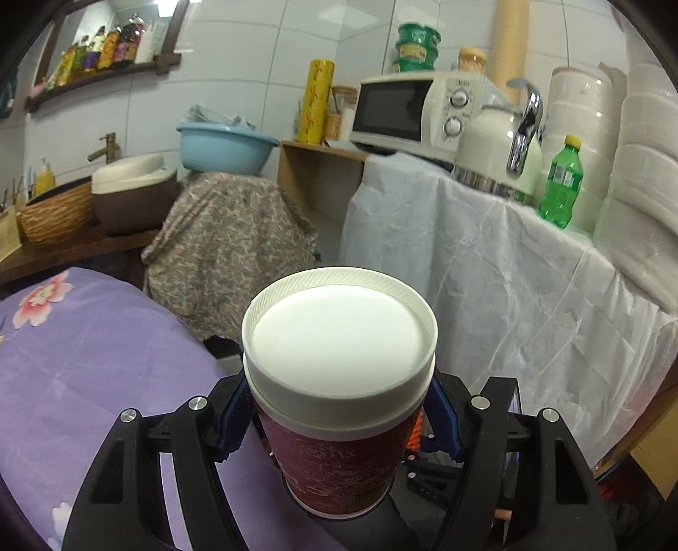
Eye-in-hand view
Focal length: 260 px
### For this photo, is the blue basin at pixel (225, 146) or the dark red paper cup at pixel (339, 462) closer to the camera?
dark red paper cup

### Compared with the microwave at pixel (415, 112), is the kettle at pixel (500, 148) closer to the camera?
yes

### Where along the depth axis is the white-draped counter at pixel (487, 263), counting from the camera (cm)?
35.5

